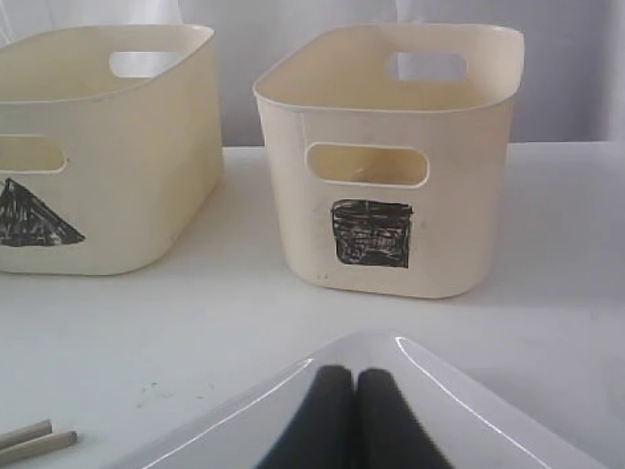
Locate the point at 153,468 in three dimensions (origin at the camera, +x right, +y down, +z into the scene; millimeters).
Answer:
(-83, 123, 352)

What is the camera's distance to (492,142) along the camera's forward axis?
15.79 inches

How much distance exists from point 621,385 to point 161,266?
358mm

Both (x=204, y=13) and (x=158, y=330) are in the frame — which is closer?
(x=158, y=330)

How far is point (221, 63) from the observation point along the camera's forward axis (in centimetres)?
77.1

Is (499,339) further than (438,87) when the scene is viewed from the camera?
No

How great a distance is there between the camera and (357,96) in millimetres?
619

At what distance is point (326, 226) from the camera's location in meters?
0.457

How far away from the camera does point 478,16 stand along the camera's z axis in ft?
2.402

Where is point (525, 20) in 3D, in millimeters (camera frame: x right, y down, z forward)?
(242, -243, 735)

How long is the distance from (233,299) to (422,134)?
20.1 cm

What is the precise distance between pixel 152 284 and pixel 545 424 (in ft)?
1.027

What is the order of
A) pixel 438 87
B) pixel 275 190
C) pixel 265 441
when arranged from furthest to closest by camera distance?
pixel 438 87 > pixel 275 190 > pixel 265 441

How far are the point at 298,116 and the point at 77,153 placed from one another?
16.7 centimetres

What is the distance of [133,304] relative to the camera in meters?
0.505

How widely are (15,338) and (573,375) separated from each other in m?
0.380

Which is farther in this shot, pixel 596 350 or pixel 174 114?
pixel 174 114

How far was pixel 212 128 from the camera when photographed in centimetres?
63.7

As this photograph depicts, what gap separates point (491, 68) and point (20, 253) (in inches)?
16.64

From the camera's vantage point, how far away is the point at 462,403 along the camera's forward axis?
14.51 inches

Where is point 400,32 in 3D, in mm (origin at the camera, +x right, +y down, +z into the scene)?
(80, -182, 590)

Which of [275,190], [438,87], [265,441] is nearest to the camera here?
[265,441]

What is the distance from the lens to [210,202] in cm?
65.2
